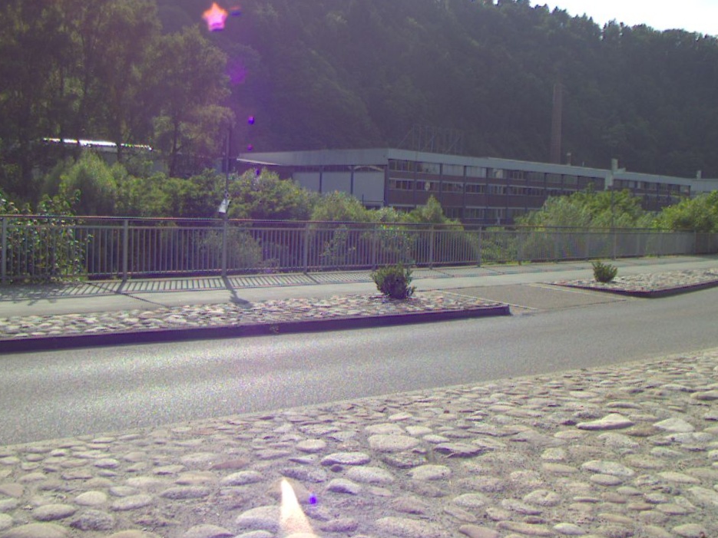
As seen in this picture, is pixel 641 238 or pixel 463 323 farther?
pixel 641 238

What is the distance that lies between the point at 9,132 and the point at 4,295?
60850 mm

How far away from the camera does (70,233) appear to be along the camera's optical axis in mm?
13655

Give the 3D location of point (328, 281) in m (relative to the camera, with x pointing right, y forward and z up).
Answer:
(-0.65, 15.09, -0.22)

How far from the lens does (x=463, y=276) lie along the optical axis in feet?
57.4

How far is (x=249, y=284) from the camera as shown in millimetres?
13781

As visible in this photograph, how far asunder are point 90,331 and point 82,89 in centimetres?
7276

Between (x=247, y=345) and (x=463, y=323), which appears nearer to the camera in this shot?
(x=247, y=345)

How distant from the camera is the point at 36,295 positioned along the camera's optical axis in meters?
11.0

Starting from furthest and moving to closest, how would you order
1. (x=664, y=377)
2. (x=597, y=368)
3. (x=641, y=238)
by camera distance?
(x=641, y=238), (x=597, y=368), (x=664, y=377)

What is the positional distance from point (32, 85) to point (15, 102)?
10.3 ft

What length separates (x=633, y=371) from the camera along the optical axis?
6825 millimetres

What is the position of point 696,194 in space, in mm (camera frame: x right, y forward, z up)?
(16557, 39849, 3636)

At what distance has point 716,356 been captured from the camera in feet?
25.7

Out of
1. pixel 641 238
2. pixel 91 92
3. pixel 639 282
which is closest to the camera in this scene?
pixel 639 282

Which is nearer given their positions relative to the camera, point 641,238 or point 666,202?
point 641,238

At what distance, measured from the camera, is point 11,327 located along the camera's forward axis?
846 cm

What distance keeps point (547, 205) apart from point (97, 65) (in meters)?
47.7

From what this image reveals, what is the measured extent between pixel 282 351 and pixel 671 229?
104ft

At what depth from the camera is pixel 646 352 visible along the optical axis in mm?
8218

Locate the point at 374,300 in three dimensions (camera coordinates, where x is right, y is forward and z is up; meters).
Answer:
(0.21, 12.34, -0.47)

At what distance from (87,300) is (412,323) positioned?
478 cm

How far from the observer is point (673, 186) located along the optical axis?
41.0 m
